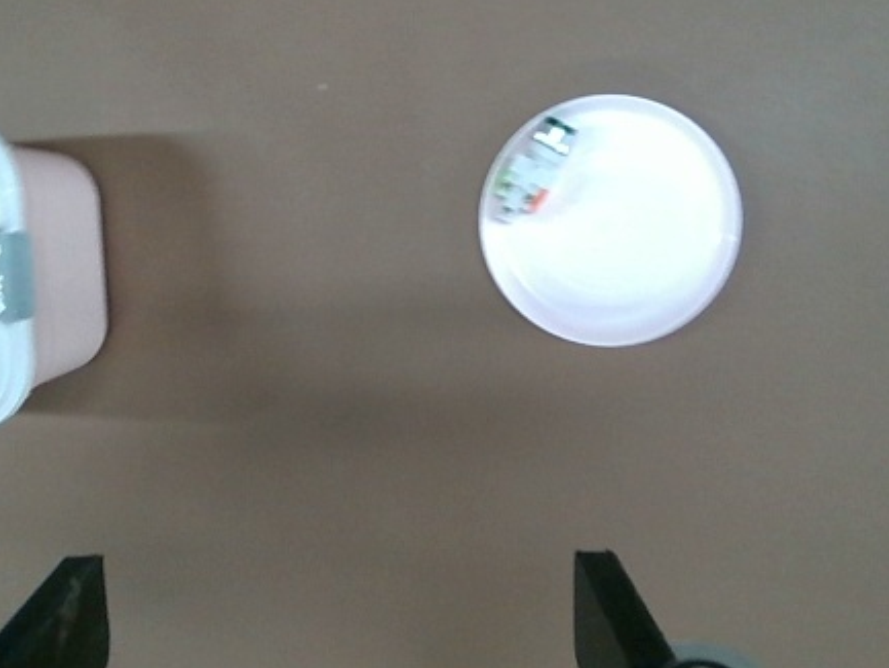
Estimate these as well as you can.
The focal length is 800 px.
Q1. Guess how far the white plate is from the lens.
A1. Approx. 59.3 centimetres.

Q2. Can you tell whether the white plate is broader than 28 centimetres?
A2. No.

